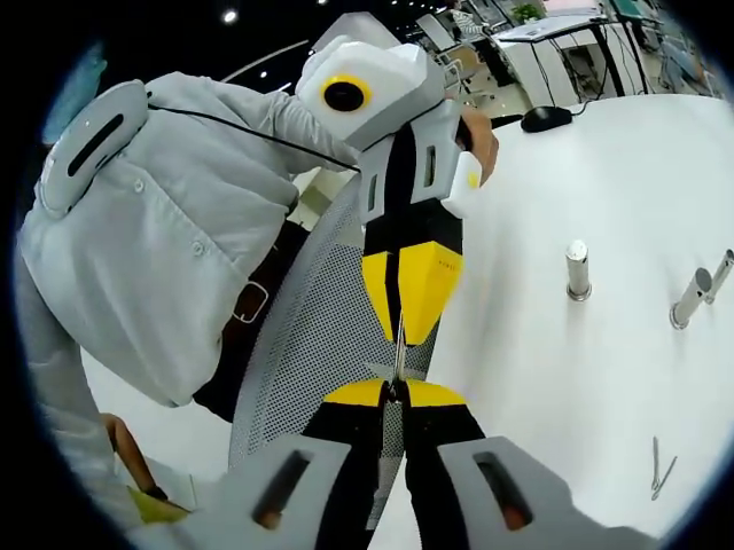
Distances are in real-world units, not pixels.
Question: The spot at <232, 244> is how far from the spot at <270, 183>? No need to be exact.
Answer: 10 cm

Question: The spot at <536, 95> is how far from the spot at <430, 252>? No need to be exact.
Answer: 205 cm

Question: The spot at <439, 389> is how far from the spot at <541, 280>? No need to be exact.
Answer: 18 cm

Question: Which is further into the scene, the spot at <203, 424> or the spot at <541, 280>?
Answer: The spot at <203, 424>

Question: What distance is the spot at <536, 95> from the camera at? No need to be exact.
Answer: 115 cm

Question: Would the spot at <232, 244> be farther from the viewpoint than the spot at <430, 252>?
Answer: Yes

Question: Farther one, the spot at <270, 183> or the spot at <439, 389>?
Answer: The spot at <270, 183>

